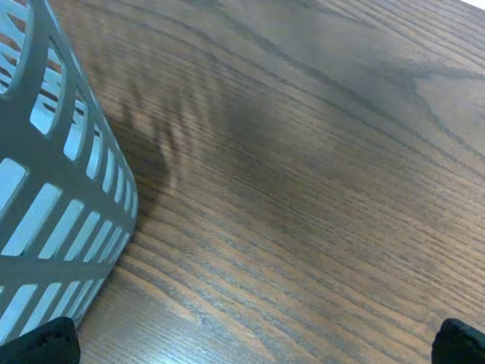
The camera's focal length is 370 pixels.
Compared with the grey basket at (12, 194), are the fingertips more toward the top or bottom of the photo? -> bottom
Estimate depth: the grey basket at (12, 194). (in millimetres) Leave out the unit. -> 99
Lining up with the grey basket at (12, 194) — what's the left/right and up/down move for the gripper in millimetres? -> 64 to the left / 32 up
